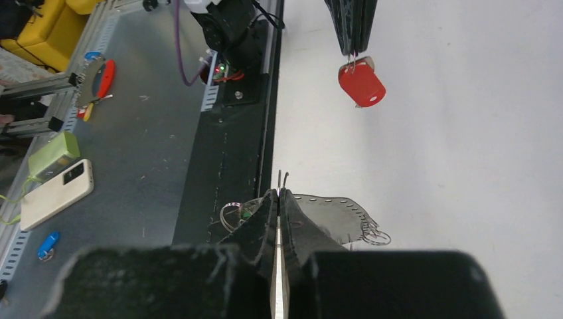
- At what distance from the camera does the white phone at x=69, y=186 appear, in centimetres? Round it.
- 55 centimetres, roughly.
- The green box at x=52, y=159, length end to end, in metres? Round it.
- About 0.11 metres.
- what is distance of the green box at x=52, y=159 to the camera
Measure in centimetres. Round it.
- The green box at x=52, y=159 sits about 58 centimetres away.
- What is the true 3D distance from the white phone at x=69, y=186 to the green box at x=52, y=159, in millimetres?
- Somewhere around 80 millimetres.
